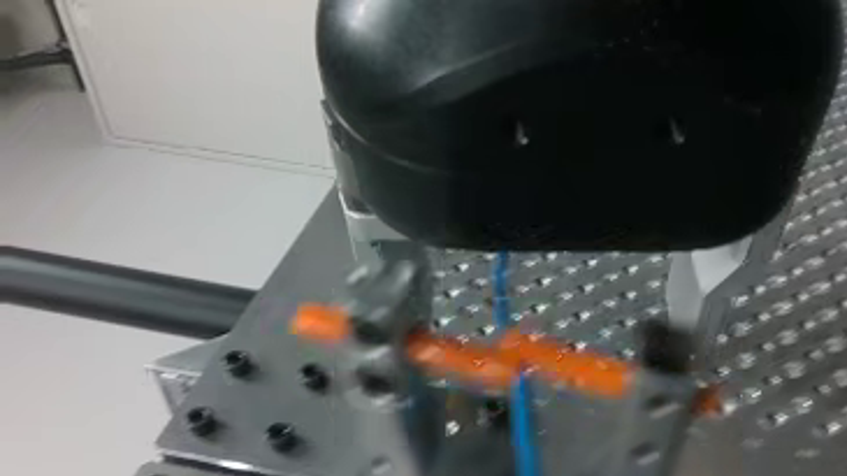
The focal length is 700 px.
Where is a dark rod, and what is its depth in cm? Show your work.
Pixel: (56, 284)
Edge pixels: (118, 321), (127, 269)
Apparent size = sqrt((127 - 118)**2 + (321 - 269)**2) = 53 px
Real size ~ 2.7 cm
Depth = focal length * real size / apparent size = 700 * 2.7 / 53 = 35.7 cm
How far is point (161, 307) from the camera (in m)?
0.352
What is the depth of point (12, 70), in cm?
178.5
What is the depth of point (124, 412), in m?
1.175
